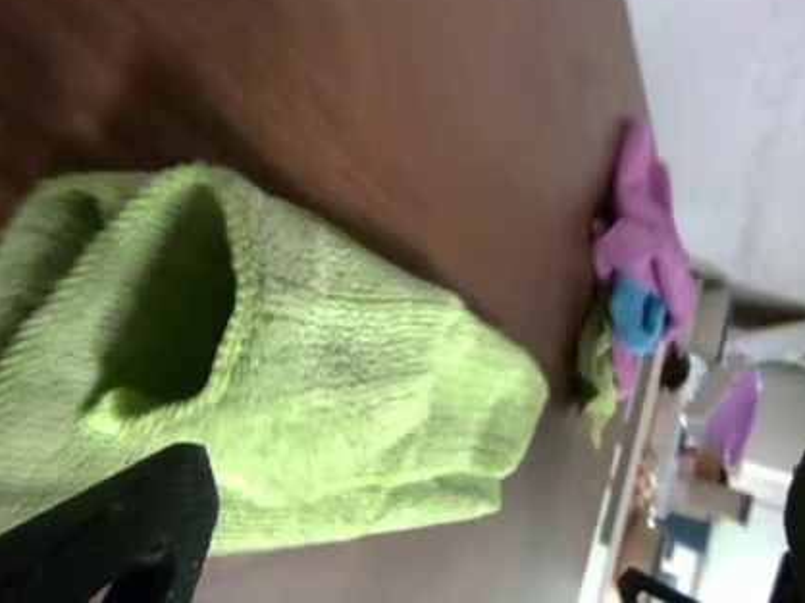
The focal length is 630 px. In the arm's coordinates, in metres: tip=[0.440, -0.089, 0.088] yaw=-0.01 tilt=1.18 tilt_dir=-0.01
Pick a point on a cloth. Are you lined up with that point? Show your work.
Cloth: pixel (183, 316)
Going straight down, the gripper lands at: (68, 340)
Error right in the picture ≈ 0.026 m
Error up in the picture ≈ -0.009 m (measured in the arm's xy plane; from this camera angle, the point appears above the landing spot)
Picture right, in the arm's axes = (cos(yaw), sin(yaw)) = (cos(-0.01), sin(-0.01)) = (1.000, -0.010)
Picture up, in the arm's axes = (-sin(yaw), cos(yaw)) = (0.010, 1.000)
Move = error right × picture right + error up × picture up = 0.026 × (1.000, -0.010) + (-0.009) × (0.010, 1.000) = (0.026, -0.009) m
Goal = tip + move = (0.440, -0.089) + (0.026, -0.009) = (0.466, -0.098) m
Length of the move = √(0.026² + (-0.009)²) = 0.028 m
Lined up (within 0.02 m)? 0.028 ≥ 0.02, so no
